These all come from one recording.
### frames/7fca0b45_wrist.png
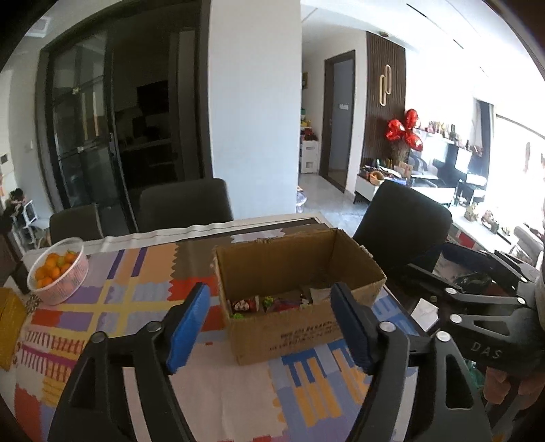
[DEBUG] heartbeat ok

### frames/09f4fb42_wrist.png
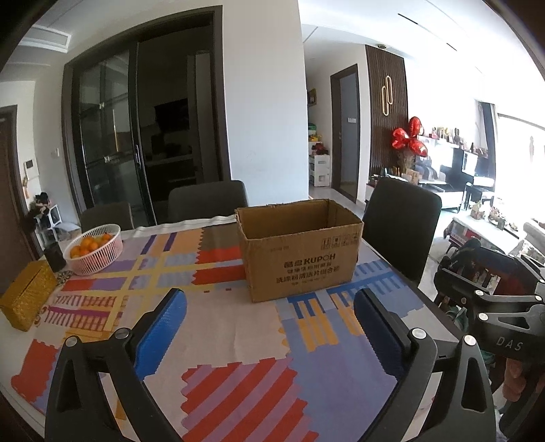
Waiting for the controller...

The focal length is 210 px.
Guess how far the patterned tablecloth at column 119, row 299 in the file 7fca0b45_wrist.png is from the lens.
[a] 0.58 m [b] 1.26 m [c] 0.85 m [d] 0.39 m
d
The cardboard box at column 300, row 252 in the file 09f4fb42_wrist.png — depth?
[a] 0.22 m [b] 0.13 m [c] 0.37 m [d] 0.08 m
c
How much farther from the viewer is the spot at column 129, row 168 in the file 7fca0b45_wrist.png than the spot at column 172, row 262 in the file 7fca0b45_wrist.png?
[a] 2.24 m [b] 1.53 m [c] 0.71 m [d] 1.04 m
a
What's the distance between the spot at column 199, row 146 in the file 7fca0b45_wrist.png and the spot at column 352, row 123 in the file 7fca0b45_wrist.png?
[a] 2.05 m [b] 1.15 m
a
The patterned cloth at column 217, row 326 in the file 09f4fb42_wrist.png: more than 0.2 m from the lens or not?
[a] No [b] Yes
b
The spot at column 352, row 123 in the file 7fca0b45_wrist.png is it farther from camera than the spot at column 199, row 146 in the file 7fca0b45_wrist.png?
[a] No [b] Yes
b
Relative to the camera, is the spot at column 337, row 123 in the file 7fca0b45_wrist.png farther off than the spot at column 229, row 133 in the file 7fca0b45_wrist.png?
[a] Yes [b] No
a
